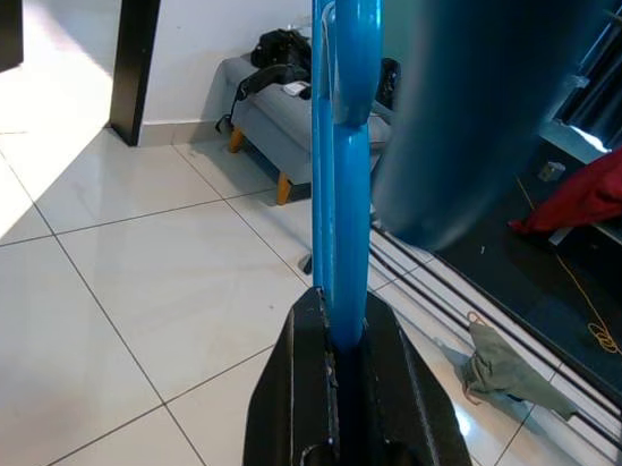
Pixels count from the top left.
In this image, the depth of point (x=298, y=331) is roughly 8 centimetres.
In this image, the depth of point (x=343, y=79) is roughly 7 centimetres.
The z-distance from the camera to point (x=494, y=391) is 122 centimetres.
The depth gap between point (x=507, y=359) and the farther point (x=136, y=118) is 23 centimetres.
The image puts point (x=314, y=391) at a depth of 7 centimetres.
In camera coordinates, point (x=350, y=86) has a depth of 7 centimetres.
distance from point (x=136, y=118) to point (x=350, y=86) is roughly 152 centimetres
